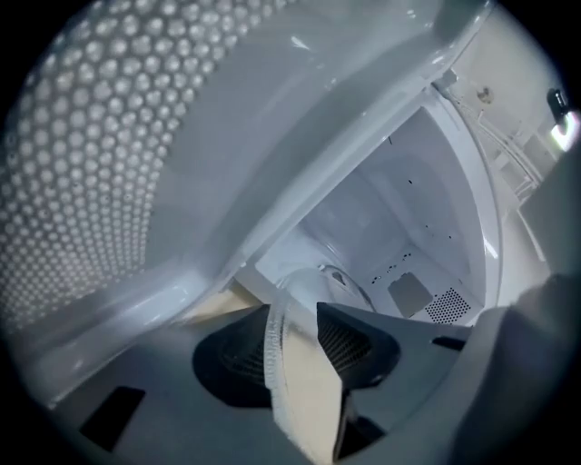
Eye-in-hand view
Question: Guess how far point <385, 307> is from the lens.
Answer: About 24.9 cm.

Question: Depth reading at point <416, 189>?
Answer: About 16.8 cm.

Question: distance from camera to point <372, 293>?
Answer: About 30.5 cm.

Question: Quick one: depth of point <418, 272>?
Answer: About 23.9 cm.

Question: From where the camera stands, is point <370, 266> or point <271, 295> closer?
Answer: Point <271, 295>.

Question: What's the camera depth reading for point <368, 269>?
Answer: About 35.5 cm.

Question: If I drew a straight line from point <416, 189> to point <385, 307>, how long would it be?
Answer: About 24.7 cm.

